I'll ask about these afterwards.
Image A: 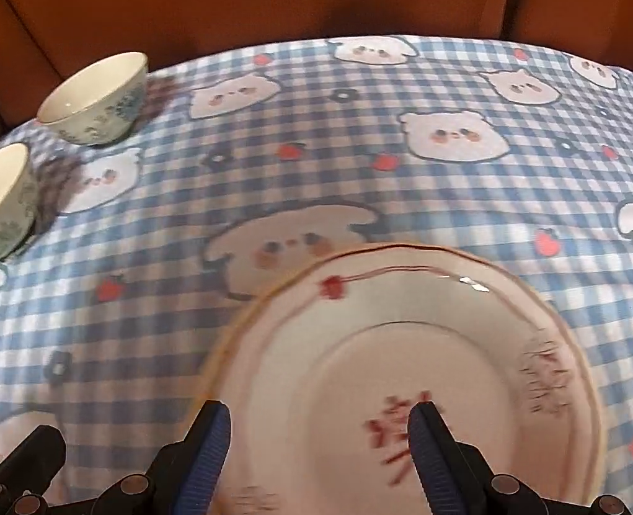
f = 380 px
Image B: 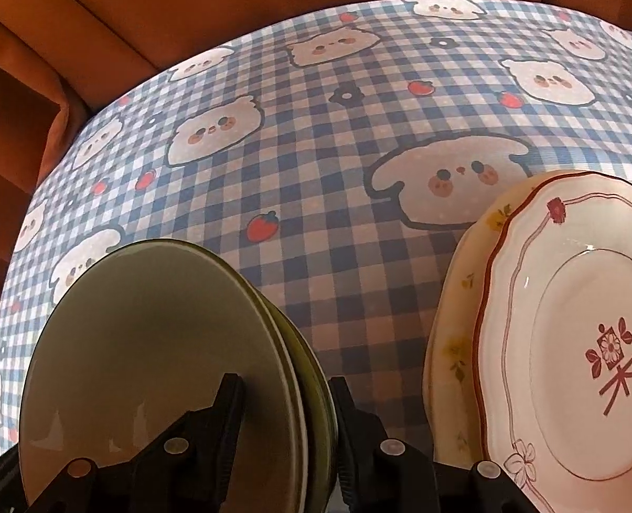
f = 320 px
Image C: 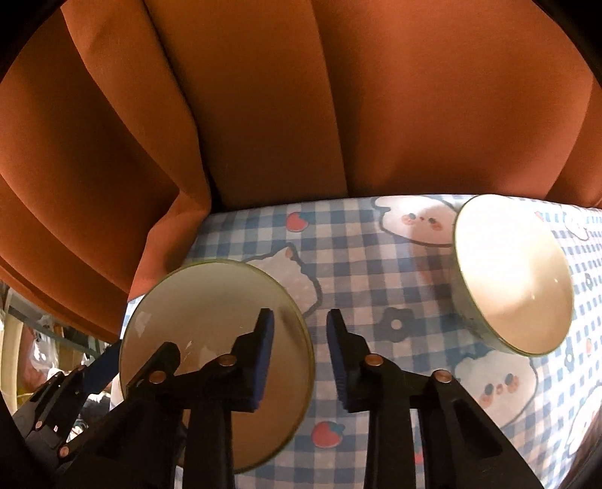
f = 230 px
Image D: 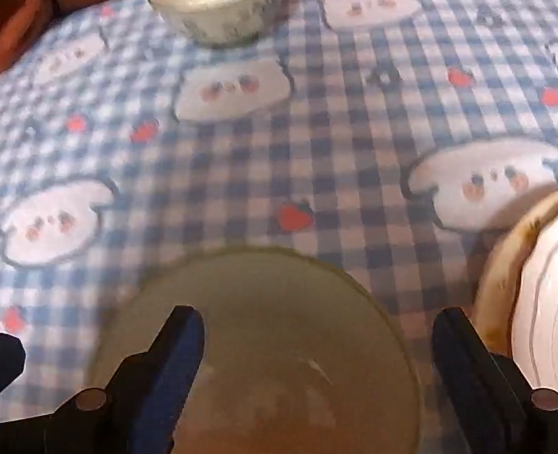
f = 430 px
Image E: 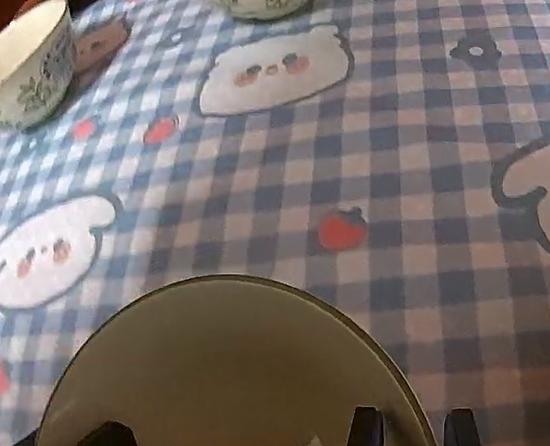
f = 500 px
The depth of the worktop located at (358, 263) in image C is 19.7 cm.
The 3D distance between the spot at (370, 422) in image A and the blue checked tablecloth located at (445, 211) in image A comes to 16.1 cm.
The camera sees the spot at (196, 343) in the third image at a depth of 14.7 cm.
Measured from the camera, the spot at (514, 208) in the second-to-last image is 24.4 cm away.
